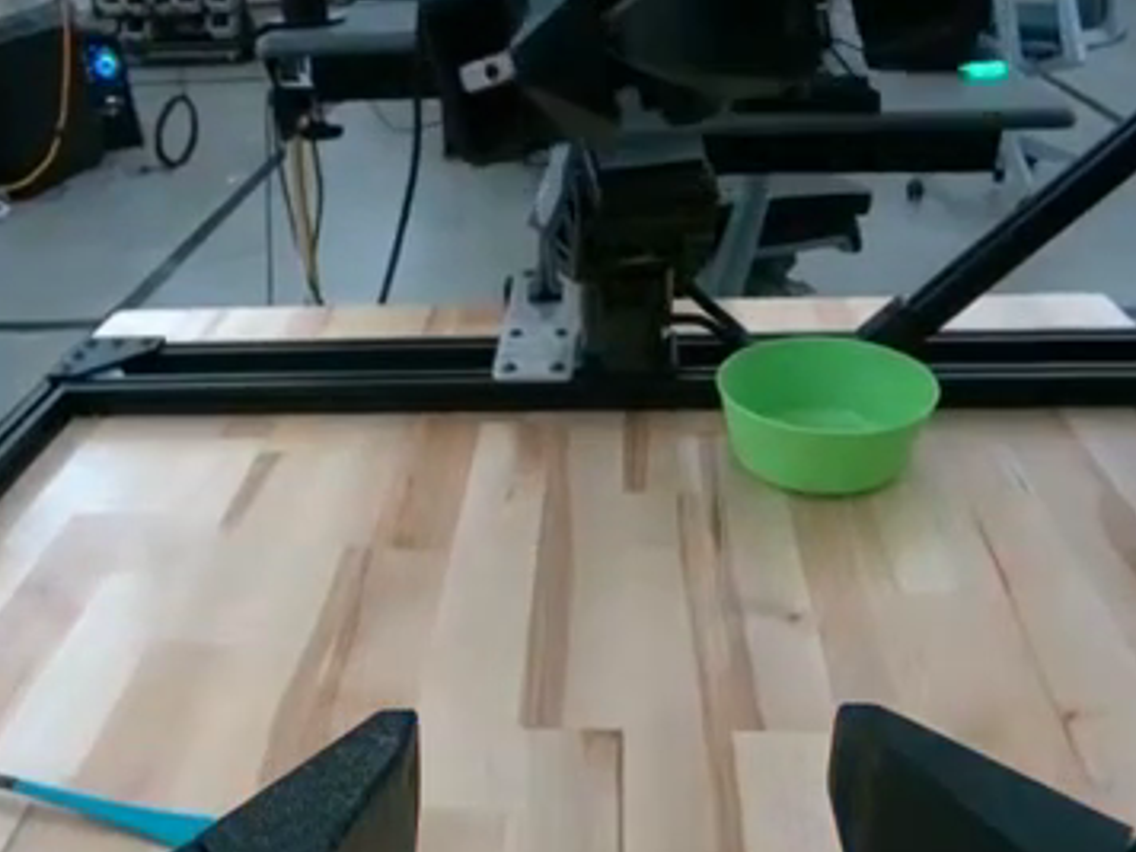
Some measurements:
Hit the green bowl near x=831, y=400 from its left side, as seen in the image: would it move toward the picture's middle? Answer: no
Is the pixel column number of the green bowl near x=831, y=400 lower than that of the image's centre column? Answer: no
